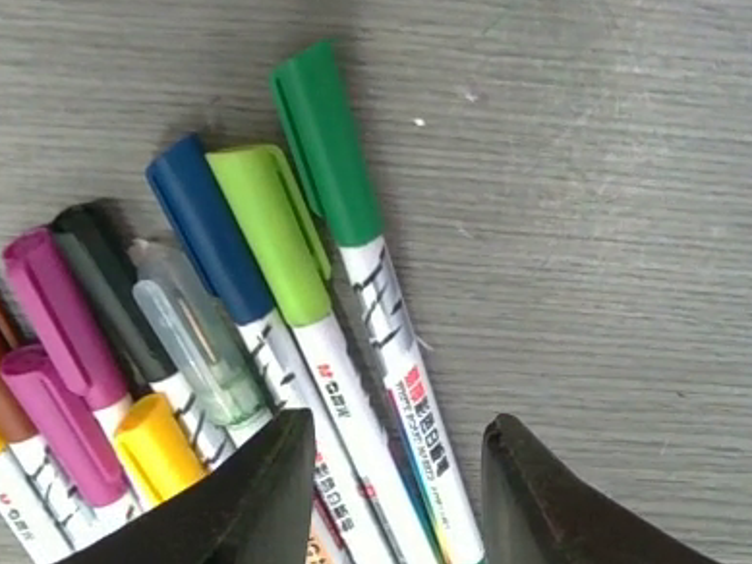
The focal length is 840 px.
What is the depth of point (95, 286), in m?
0.18
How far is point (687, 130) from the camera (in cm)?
18.1
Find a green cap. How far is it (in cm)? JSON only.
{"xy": [308, 87], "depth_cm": 16.4}
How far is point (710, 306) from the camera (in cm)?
20.0
